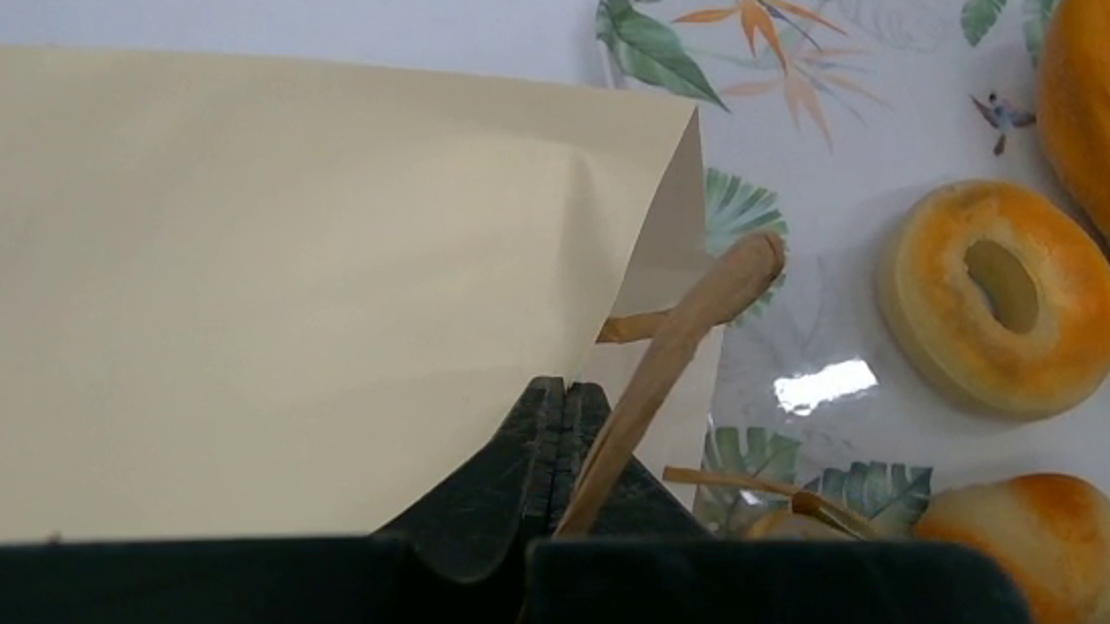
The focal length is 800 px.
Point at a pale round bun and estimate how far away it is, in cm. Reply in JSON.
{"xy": [999, 292], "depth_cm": 30.8}
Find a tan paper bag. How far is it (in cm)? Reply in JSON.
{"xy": [256, 288], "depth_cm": 25.5}
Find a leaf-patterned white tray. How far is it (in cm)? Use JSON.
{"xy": [855, 53], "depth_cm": 36.3}
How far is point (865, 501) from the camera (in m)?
0.315
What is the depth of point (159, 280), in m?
0.261
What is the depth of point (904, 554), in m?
0.034
